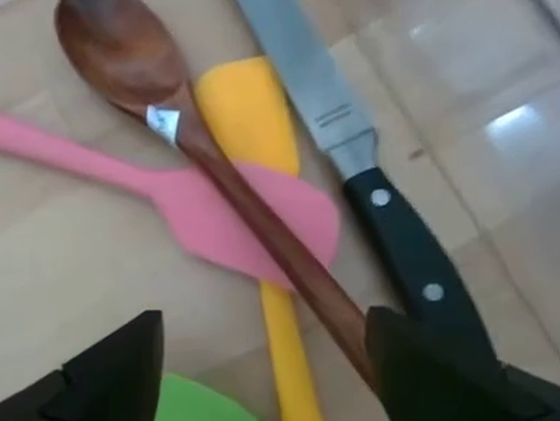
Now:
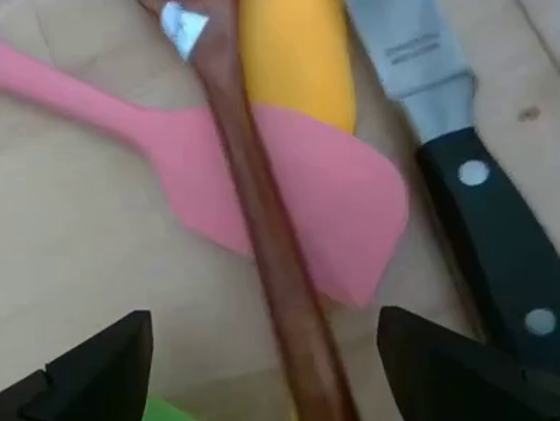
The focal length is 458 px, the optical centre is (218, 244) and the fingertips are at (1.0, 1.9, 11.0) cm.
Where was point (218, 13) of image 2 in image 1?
[185, 107]
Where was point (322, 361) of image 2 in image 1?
[297, 338]
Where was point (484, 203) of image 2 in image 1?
[390, 217]
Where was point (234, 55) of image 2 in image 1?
[207, 133]
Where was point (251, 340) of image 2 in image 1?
[241, 329]
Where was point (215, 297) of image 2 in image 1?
[213, 303]
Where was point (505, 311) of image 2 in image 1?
[411, 289]
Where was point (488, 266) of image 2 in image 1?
[397, 259]
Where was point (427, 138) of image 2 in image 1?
[348, 176]
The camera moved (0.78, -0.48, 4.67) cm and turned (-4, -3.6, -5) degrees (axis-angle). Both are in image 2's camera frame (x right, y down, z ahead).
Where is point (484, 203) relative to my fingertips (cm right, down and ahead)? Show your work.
Same point in image 1: (390, 217)
Lens distortion: small
With the camera's turn undone = (390, 217) rotated by (4, 3.6, 5) degrees = (428, 201)
Parallax in x = 428 − 484 = -56 px
Pixels from centre = 428 − 218 = 210 px
Depth = (focal length × move right − pixels from centre × move ahead) / parallax = (458 × 0.78 − 210 × 4.67) / (-56) = (357.24 − 980.7) / (-56) = -623.46 / (-56) = 11.1 cm
Right of the camera = (x − centre x) × depth / focal length = (484 − 218) × 11.1 / 458 = 6.4 cm
Down from the camera = (y − centre y) × depth / focal length = (203 − 244) × 11.1 / 458 = -1.0 cm
Offset = (right, down, depth) − fingertips = (6.4, -1.0, 11.1) − (1.0, 1.9, 11.0) = (5.4, -2.9, 0.1) cm
Between the fingers? no
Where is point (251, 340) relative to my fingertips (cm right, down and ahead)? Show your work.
Same point in image 1: (241, 329)
Lens distortion: small
With the camera's turn undone = (241, 329) rotated by (4, 3.6, 5) degrees = (263, 300)
Parallax in y = 300 − 340 = -40 px
Pixels from centre = 300 − 244 = 56 px
Depth = (focal length × move down − pixels from centre × move ahead) / parallax = (458 × (-0.48) − 56 × 4.67) / (-40) = (-219.84 − 261.52) / (-40) = -481.36 / (-40) = 12.0 cm
Right of the camera = (x − centre x) × depth / focal length = (251 − 218) × 12.0 / 458 = 0.9 cm
Down from the camera = (y − centre y) × depth / focal length = (340 − 244) × 12.0 / 458 = 2.5 cm
Offset = (right, down, depth) − fingertips = (0.9, 2.5, 12.0) − (1.0, 1.9, 11.0) = (-0.1, 0.6, 1.0) cm
Between the fingers? maybe
